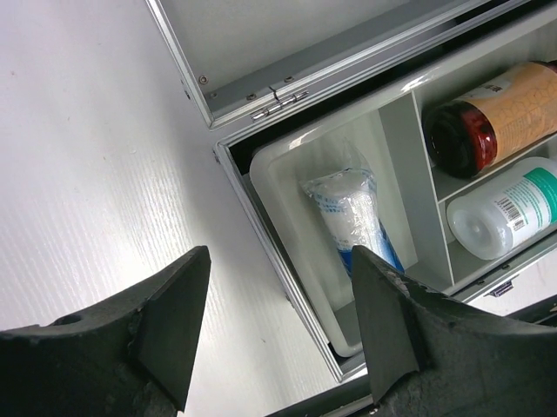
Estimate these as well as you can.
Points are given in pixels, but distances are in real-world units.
Operator: Give an estimate of the distance between the point at x=104, y=320 and the point at x=66, y=182. Reply in plain English.
Robot: That's roughly 22.7 centimetres.
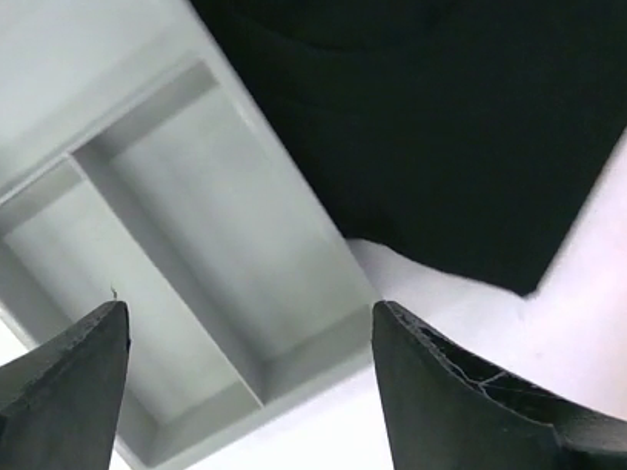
Operator: Give an estimate of the distance between the point at x=122, y=420 and the point at x=340, y=456. Reply in plain English.
Robot: That's roughly 12.0 centimetres.
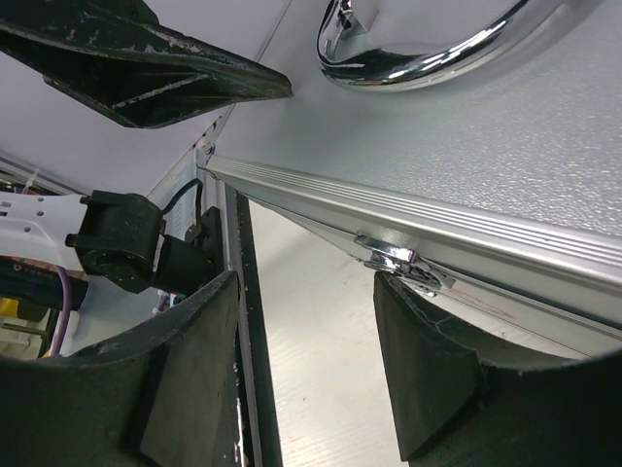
Operator: Give an estimate of the distance between the point at x=249, y=37 and the point at x=605, y=248. Reply in plain English.
Robot: That's roughly 60.7 centimetres.
